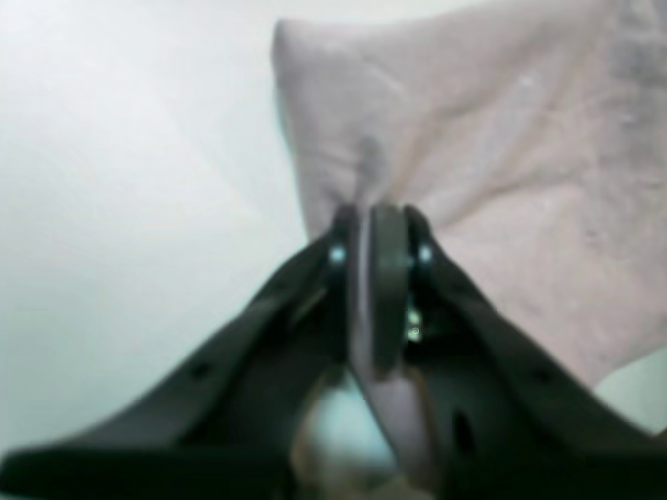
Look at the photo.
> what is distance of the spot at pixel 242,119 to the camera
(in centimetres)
I'd say 11.4 cm.
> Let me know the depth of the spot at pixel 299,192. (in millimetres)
Maybe 117 mm.
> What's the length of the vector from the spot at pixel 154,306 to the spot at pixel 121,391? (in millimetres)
It comes to 23 mm.
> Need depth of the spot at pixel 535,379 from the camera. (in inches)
I'd say 2.3 in.
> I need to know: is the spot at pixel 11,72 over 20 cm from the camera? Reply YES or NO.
NO
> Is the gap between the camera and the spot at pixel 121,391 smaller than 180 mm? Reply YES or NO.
YES
